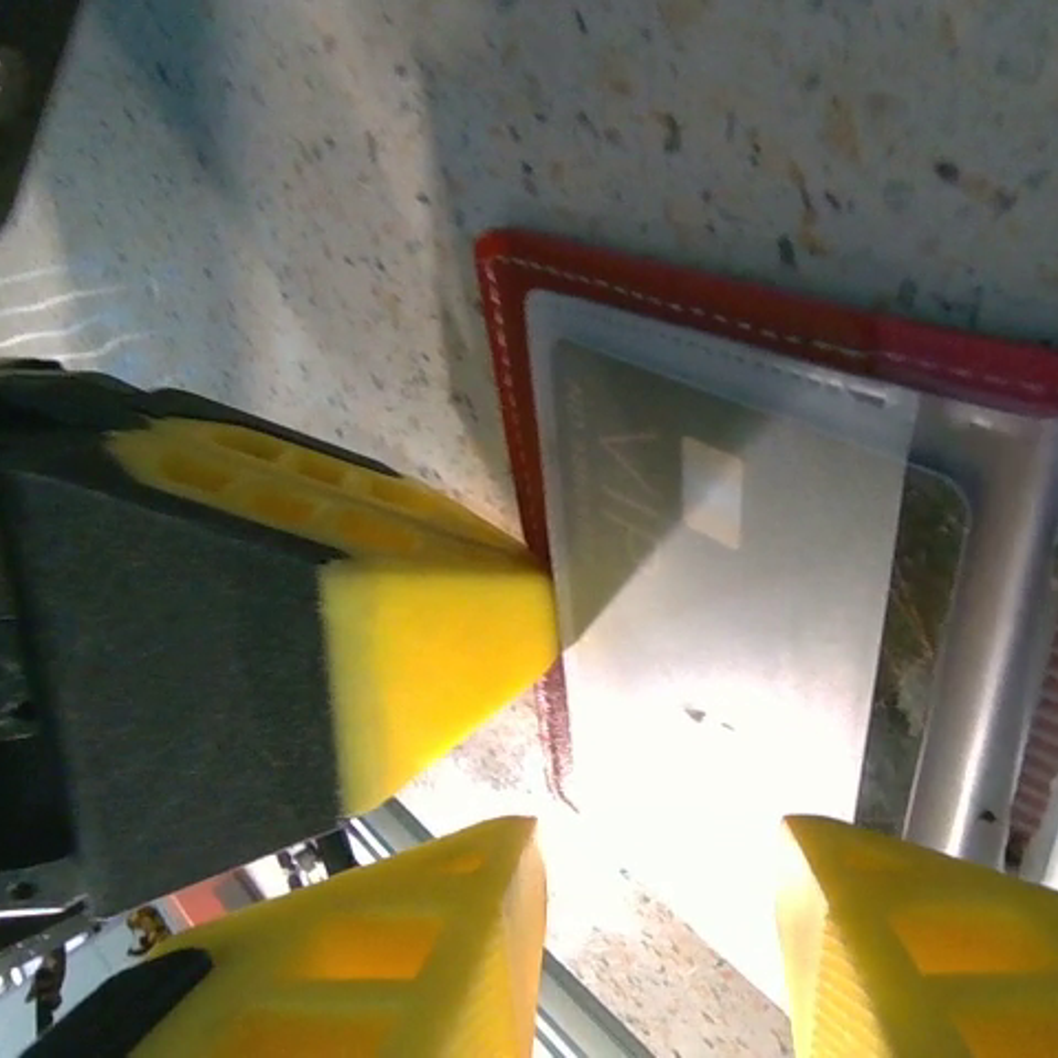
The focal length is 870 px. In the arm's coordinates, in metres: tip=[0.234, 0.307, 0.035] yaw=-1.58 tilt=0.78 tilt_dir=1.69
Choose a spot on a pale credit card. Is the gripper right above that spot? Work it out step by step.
Pale credit card: pixel (730, 640)
Spot straight below the gripper: (763, 768)
Gap right in the picture ≈ -0.006 m
Gap up in the picture ≈ 0.017 m
Picture right, in the arm's axes = (cos(yaw), sin(yaw)) = (cos(-1.58), sin(-1.58)) = (-0.009, -1.000)
Picture up, in the arm's axes = (-sin(yaw), cos(yaw)) = (1.000, -0.009)
Move = gap right * picture right + gap up * picture up = -0.006 * (-0.009, -1.000) + 0.017 * (1.000, -0.009) = (0.017, 0.006) m
Target = tip + move = (0.234, 0.307) + (0.017, 0.006) = (0.251, 0.313) m
Distance to move = sqrt(0.017^2 + 0.006^2) = 0.018 m
Lined up (within 0.02 m)? 0.018 < 0.02, so yes
